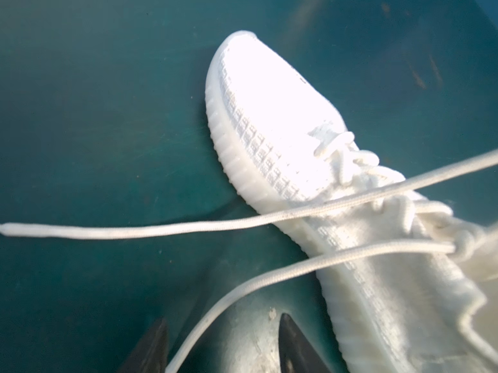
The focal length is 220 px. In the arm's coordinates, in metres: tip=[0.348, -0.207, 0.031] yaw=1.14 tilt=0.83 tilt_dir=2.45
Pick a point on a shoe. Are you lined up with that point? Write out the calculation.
Shoe: pixel (427, 313)
Where the gripper would land, going straight down: (209, 312)
Offset right in the image ≈ 0.080 m
Offset up in the image ≈ 0.004 m
Image right, in the arm's axes = (cos(yaw), sin(yaw)) = (cos(1.14), sin(1.14)) = (0.418, 0.909)
Image up, in the arm's axes = (-sin(yaw), cos(yaw)) = (-0.909, 0.418)
Move = offset right * image right + offset up * image up = 0.080 * (0.418, 0.909) + 0.004 * (-0.909, 0.418) = (0.030, 0.074) m
Target = tip + move = (0.348, -0.207) + (0.030, 0.074) = (0.378, -0.133) m
Length of the move = sqrt(0.030^2 + 0.074^2) = 0.080 m
Lined up (within 0.02 m)? 0.080 >= 0.02, so no
